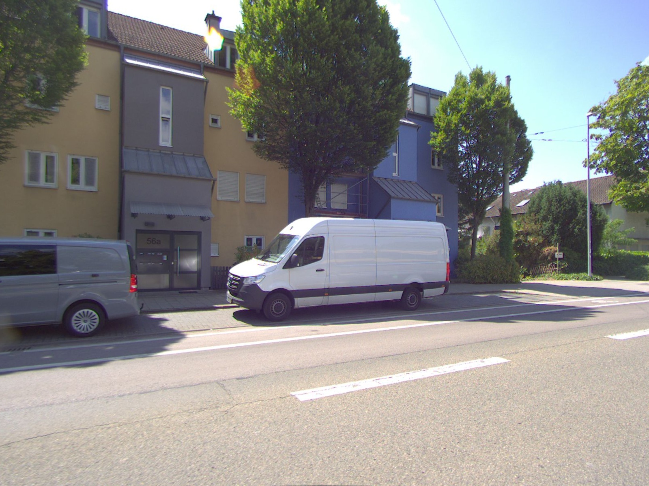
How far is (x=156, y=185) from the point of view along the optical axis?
13913 mm

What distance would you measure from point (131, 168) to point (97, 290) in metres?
6.47

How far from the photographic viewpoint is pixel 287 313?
1067 cm

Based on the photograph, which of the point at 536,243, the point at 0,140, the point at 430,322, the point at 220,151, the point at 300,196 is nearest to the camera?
the point at 430,322

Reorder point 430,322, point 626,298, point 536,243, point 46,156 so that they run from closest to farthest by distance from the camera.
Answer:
1. point 430,322
2. point 626,298
3. point 46,156
4. point 536,243

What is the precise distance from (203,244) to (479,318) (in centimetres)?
979

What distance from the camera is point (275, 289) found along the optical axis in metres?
10.3

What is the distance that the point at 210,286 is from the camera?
49.0 ft

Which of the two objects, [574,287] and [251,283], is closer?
[251,283]

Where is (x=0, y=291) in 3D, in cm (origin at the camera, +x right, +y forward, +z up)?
(-594, 735, -86)

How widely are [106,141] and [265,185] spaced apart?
6560mm

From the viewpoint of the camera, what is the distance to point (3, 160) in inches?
546

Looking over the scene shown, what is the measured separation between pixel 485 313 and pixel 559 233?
22.7 meters

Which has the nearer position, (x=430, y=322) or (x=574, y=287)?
(x=430, y=322)

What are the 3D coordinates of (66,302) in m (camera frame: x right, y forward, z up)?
(-5.19, 8.05, -1.15)

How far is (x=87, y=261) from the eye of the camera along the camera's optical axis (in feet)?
26.5

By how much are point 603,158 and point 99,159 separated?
1328 inches

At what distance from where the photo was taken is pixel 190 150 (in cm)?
1586

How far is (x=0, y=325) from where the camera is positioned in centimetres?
749

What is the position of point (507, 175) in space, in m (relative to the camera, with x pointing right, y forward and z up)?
(10.37, 22.60, 3.68)

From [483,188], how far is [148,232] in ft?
55.1

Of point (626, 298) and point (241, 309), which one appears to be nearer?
point (241, 309)

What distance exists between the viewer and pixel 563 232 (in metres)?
29.3
